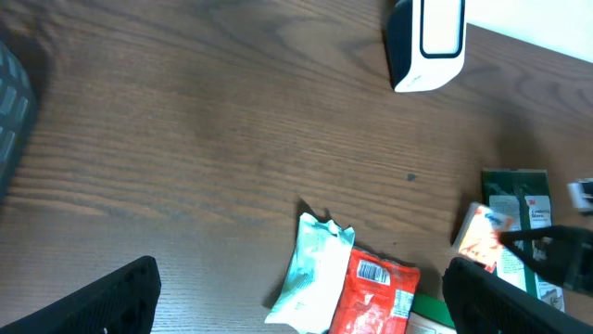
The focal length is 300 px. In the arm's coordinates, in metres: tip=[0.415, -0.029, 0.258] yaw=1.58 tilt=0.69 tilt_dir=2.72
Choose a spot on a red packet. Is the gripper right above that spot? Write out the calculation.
Red packet: pixel (382, 281)
Where the gripper would land: (221, 231)
Offset right in the picture ~ 0.189 m
Offset up in the picture ~ -0.058 m
Picture right, in the arm's axes = (cos(yaw), sin(yaw)) = (cos(1.58), sin(1.58)) = (-0.009, 1.000)
Picture up, in the arm's axes = (-sin(yaw), cos(yaw)) = (-1.000, -0.009)
Move = offset right * picture right + offset up * picture up = 0.189 * (-0.009, 1.000) + (-0.058) * (-1.000, -0.009) = (0.056, 0.190) m
New position = tip + move = (0.415, -0.029) + (0.056, 0.190) = (0.471, 0.161) m
Length of the move = sqrt(0.056**2 + 0.190**2) = 0.198 m
Lined up (within 0.02 m)? 0.198 >= 0.02, so no
